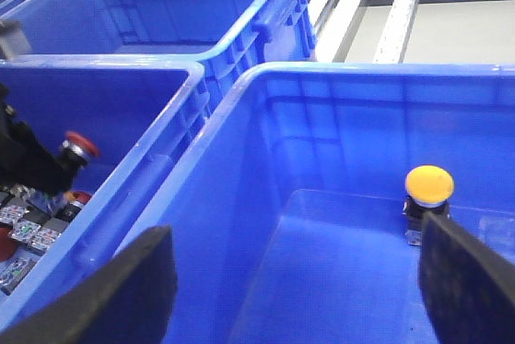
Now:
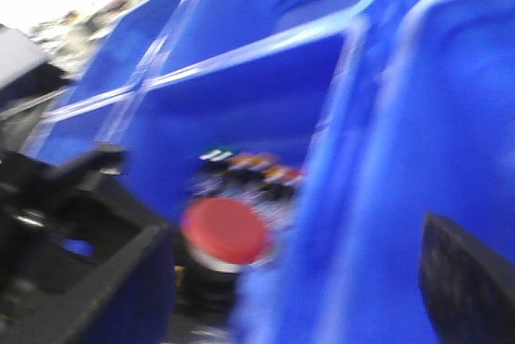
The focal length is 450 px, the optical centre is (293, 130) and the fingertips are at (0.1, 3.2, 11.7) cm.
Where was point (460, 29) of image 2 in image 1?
[281, 99]
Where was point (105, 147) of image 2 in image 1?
out of view
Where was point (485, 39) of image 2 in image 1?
[297, 113]
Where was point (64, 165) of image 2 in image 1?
out of view
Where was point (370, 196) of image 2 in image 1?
[158, 217]
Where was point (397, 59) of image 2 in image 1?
[224, 104]
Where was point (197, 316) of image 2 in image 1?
out of view
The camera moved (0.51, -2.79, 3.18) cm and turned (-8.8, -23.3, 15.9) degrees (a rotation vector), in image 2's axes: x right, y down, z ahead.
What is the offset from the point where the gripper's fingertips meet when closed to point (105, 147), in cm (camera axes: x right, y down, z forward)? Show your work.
Same point in image 1: out of view, so can't triangulate
Estimated depth: about 24.3 cm
Right of the camera = (x - centre x) * depth / focal length = (105 - 293) * 24.3 / 450 = -10.2 cm
Down from the camera = (y - centre y) * depth / focal length = (147 - 130) * 24.3 / 450 = 0.9 cm
From the fingertips = (right, down, depth) - fingertips = (-10.2, 0.9, 24.3) - (0.1, 3.2, 11.7) = (-10.3, -2.3, 12.6) cm
Between the fingers? no
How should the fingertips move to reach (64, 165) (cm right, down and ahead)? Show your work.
Same point in image 1: out of view, so can't triangulate
Estimated depth: about 22.8 cm
Right of the camera = (x - centre x) * depth / focal length = (64 - 293) * 22.8 / 450 = -11.6 cm
Down from the camera = (y - centre y) * depth / focal length = (165 - 130) * 22.8 / 450 = 1.8 cm
From the fingertips = (right, down, depth) - fingertips = (-11.6, 1.8, 22.8) - (0.1, 3.2, 11.7) = (-11.7, -1.4, 11.1) cm
Between the fingers? no
